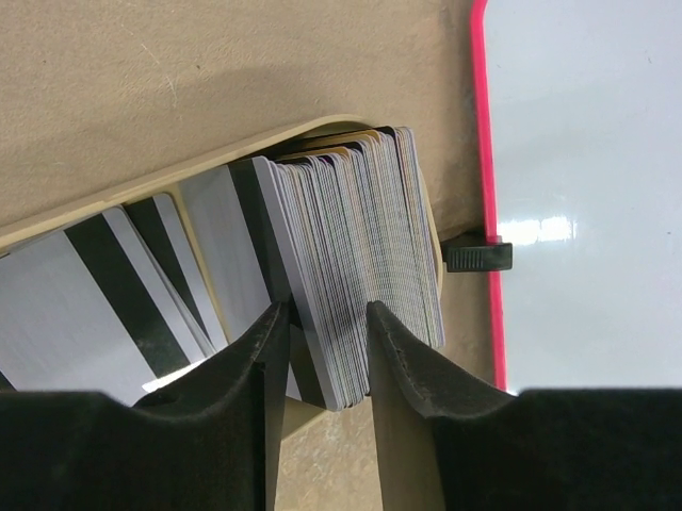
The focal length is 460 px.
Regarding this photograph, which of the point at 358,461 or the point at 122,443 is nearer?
the point at 122,443

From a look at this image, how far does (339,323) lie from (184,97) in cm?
10.0

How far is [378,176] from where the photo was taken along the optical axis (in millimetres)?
149

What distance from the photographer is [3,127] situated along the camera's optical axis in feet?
0.46

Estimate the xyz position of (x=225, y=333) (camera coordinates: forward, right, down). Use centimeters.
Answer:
(18.5, -4.7, 3.2)

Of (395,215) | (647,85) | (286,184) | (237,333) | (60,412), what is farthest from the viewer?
(647,85)

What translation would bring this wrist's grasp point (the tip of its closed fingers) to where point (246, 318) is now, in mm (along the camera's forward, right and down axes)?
(19, -30, 6)

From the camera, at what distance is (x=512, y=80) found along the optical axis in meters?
0.22

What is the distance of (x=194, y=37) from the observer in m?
0.17

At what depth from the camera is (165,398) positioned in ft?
0.24

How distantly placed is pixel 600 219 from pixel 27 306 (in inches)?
9.69

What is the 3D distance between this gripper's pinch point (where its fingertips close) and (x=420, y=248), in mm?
39

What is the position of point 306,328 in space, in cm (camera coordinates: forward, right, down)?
(14.5, -1.1, 2.3)

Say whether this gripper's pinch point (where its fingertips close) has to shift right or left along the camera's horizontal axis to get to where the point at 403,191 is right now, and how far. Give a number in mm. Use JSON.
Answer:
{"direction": "right", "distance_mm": 25}

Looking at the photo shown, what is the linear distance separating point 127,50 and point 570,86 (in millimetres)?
192

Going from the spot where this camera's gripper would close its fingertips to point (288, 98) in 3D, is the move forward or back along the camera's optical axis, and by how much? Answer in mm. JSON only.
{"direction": "forward", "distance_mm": 42}

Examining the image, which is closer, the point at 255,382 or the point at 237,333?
the point at 255,382

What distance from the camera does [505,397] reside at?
74 millimetres

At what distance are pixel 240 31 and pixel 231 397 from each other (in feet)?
0.50

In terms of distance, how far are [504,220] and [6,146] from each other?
8.28 inches

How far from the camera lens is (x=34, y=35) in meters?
0.14

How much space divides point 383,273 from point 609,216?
14.1 cm

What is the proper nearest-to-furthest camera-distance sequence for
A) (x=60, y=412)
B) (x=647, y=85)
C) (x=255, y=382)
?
(x=60, y=412)
(x=255, y=382)
(x=647, y=85)

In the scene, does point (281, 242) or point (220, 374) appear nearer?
point (220, 374)

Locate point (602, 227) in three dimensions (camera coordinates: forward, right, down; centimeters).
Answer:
(23.0, 12.9, -1.4)

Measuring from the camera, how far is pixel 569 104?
0.22 meters

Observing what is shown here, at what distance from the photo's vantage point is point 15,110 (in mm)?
142
